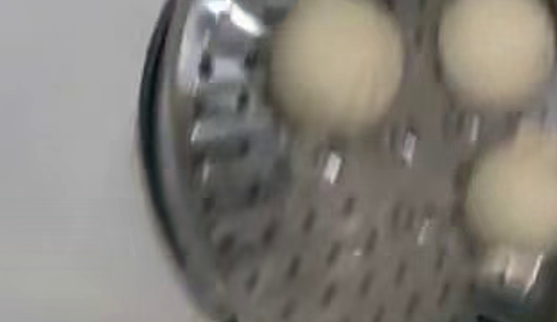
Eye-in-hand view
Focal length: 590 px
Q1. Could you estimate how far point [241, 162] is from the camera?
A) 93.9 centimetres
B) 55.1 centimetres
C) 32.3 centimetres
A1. C

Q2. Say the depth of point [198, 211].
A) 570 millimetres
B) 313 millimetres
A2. B

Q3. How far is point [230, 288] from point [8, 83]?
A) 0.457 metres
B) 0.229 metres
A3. B

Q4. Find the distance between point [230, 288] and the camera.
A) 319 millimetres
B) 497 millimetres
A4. A

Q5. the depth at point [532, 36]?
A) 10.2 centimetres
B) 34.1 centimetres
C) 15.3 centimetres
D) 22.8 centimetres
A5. B

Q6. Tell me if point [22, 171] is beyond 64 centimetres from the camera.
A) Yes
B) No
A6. B

